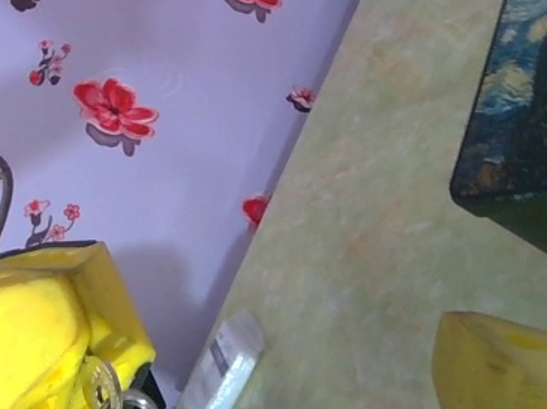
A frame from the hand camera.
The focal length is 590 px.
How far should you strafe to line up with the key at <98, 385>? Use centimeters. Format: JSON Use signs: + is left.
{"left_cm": 2.3}

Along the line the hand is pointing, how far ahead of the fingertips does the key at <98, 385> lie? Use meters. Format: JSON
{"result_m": 0.028}

